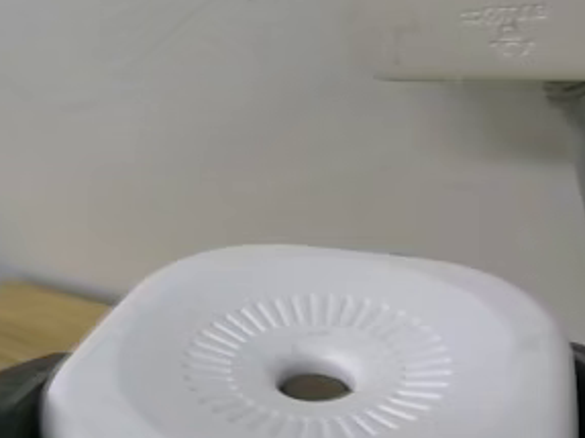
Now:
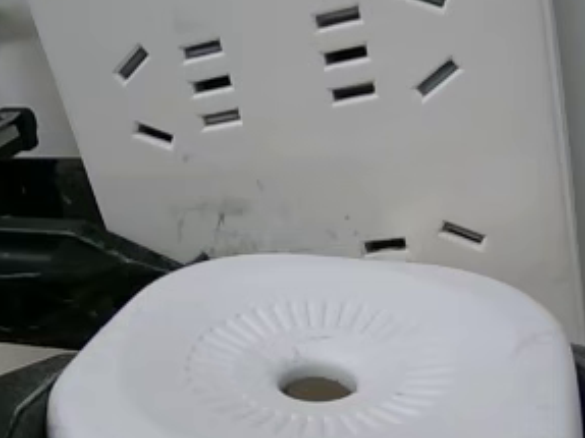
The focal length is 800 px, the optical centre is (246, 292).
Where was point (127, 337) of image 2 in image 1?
on the gripper
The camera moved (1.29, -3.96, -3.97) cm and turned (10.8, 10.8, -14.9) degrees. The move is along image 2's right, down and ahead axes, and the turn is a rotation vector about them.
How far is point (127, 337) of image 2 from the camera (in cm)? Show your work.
In image 1: it moves with the camera, so can't triangulate
Depth by eye: about 10.0 cm
